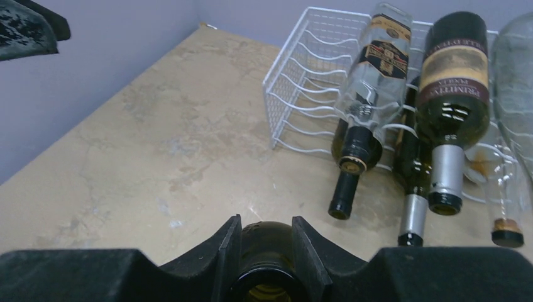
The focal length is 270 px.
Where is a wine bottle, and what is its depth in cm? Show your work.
Pixel: (369, 103)
Opposite edges: (347, 80), (402, 101)
Size in pixels = sqrt((402 - 347)**2 + (101 - 80)**2) = 59 px
True size ~ 6.6 cm
Distance = focal length * true size / size in pixels = 270 * 6.6 / 59 = 30.2 cm
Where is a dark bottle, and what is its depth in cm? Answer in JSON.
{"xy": [267, 282], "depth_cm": 9.7}
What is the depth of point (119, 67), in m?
0.61
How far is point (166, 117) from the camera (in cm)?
54.1
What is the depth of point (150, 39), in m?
0.65
